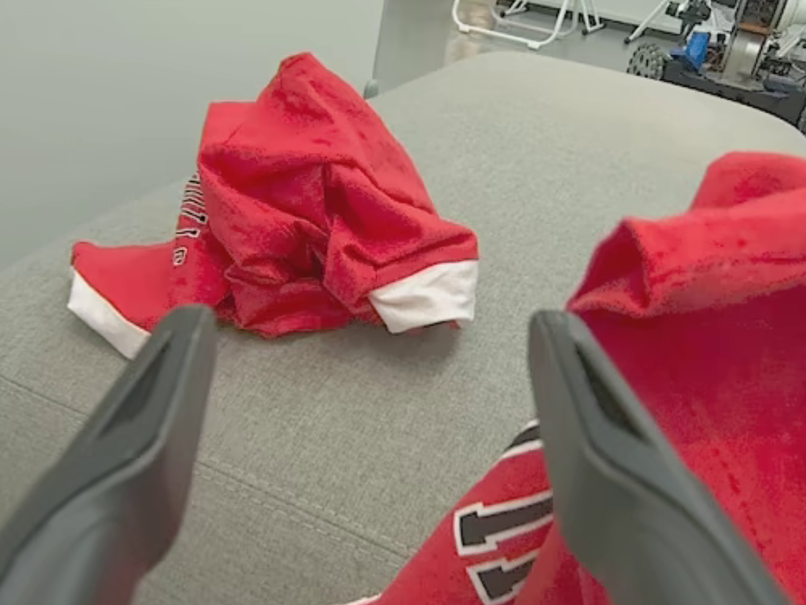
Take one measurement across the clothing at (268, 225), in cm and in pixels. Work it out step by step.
Real size ~ 11.6 cm
Opposite edges: (257, 98), (278, 335)
Apparent size = sqrt((278 - 257)**2 + (335 - 98)**2) = 238 px
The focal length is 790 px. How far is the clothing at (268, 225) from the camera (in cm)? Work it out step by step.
Depth = focal length * real size / apparent size = 790 * 11.6 / 238 = 38.5 cm
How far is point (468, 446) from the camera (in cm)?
35.3
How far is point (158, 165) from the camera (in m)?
0.962
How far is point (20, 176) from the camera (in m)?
0.766
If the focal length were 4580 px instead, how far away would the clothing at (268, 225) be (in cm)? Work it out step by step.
Depth = focal length * real size / apparent size = 4580 * 11.6 / 238 = 223.2 cm
